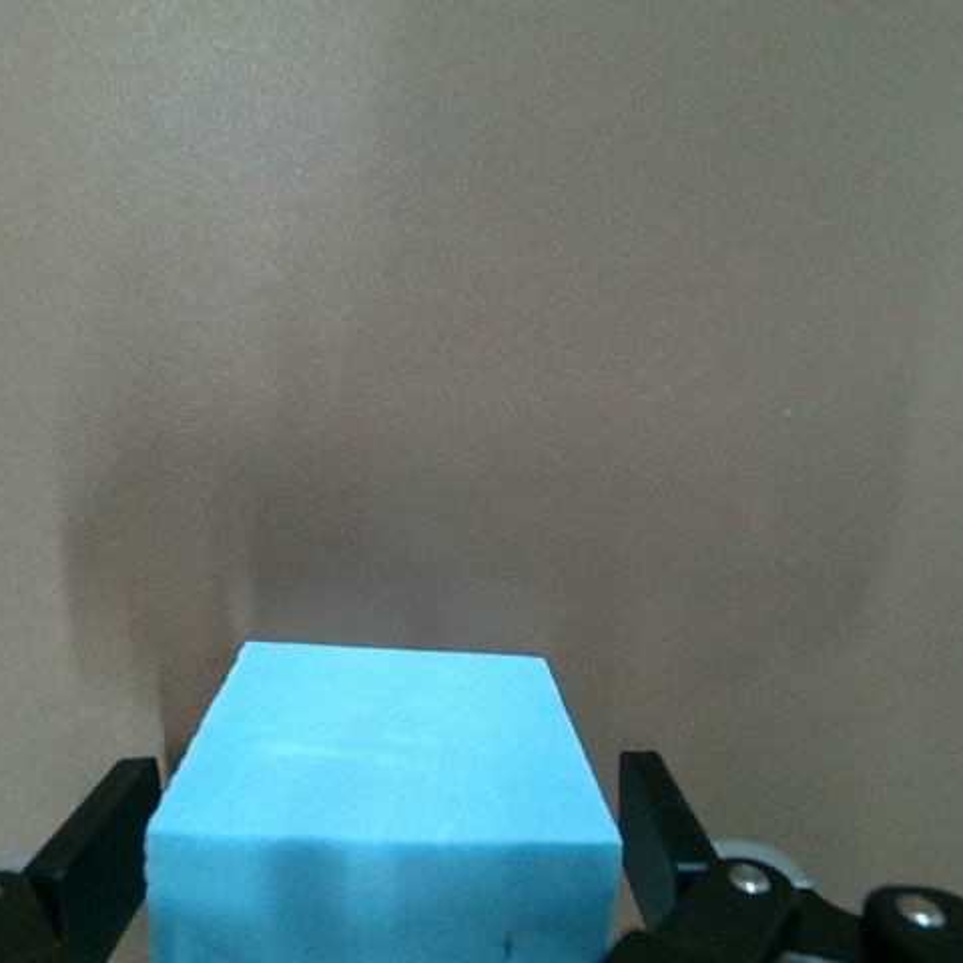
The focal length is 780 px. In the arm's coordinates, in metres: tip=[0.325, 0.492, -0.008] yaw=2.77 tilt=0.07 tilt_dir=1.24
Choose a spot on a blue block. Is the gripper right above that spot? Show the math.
Blue block: pixel (372, 803)
Spot straight below the gripper: (390, 767)
Error right in the image ≈ 0.001 m
Error up in the image ≈ 0.027 m (measured parallel to the ground, though from here the point appears below the landing spot)
Image right, in the arm's axes = (cos(yaw), sin(yaw)) = (cos(2.77), sin(2.77)) = (-0.932, 0.363)
Image up, in the arm's axes = (-sin(yaw), cos(yaw)) = (-0.363, -0.932)
Move = error right * image right + error up * image up = 0.001 * (-0.932, 0.363) + 0.027 * (-0.363, -0.932) = (-0.011, -0.025) m
New position = tip + move = (0.325, 0.492) + (-0.011, -0.025) = (0.314, 0.467) m
Distance to move = sqrt((-0.011)^2 + (-0.025)^2) = 0.027 m
Lined up (within 0.02 m)? 0.027 >= 0.02, so no
